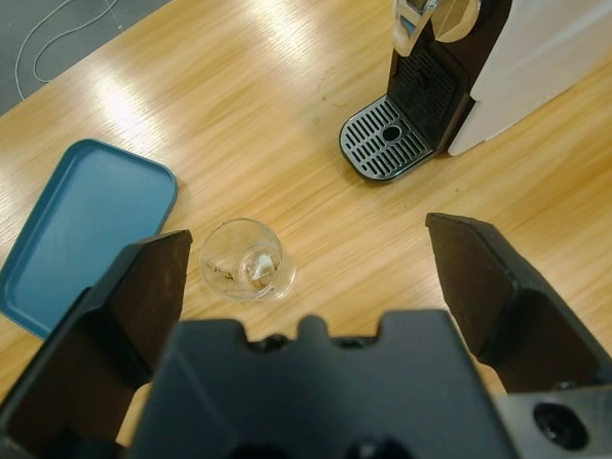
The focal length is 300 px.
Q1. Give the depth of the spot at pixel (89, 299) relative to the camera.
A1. That's 7.3cm.

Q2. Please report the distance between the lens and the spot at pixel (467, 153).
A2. 33.8cm from the camera.

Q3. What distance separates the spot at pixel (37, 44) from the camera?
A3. About 156.2cm from the camera.

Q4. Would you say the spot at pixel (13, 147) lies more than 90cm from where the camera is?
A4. No

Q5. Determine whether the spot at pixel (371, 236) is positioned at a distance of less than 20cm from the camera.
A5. No

